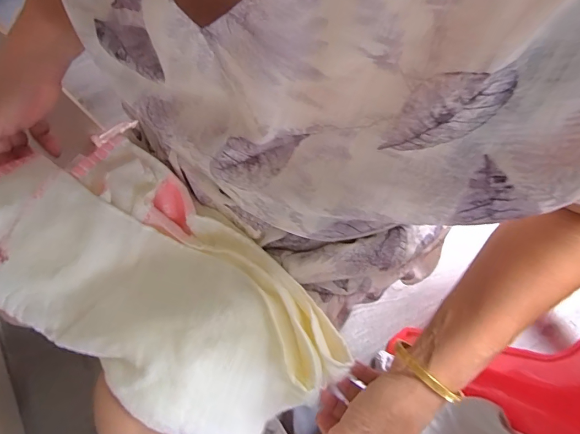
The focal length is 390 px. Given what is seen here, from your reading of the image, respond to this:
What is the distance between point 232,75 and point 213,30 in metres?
0.023

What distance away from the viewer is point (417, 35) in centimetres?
12.9

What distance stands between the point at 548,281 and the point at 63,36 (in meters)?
0.451

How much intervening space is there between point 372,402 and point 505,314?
0.386ft

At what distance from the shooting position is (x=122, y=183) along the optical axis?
1.196 feet

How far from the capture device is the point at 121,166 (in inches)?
14.55

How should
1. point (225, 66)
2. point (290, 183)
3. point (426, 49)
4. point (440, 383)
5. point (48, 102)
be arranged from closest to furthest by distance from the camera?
point (426, 49) → point (225, 66) → point (290, 183) → point (440, 383) → point (48, 102)

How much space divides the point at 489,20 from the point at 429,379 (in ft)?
0.831

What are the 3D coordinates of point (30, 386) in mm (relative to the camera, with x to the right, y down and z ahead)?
(-483, 314, 733)

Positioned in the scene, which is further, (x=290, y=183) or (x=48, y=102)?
(x=48, y=102)

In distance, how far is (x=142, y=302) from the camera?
0.358 metres

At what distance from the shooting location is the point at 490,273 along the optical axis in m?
0.323

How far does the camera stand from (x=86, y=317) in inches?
14.05

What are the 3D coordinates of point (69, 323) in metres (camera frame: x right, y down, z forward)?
(-0.201, 0.096, 0.356)

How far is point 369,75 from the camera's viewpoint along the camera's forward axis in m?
0.147

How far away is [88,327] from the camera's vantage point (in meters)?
0.350

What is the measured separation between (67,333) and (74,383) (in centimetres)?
51.9

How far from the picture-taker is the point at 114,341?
341 mm

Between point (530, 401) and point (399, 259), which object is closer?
point (399, 259)

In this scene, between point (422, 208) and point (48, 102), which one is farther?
point (48, 102)

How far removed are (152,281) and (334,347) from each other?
0.178m

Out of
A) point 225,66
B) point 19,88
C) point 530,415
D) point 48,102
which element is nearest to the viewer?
point 225,66

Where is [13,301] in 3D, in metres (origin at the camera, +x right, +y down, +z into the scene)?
(-0.246, 0.074, 0.345)
